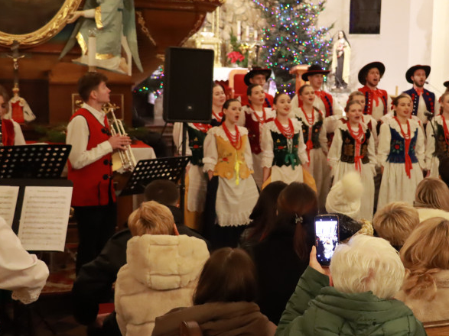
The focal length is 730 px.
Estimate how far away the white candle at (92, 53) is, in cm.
878.9
